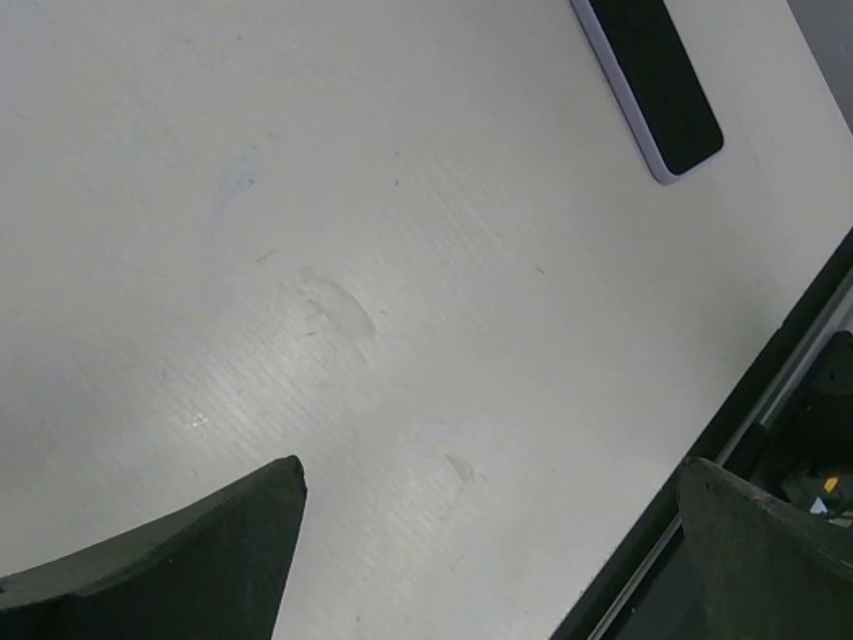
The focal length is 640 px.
Distance from the fingertips to the phone: 0.39 m.
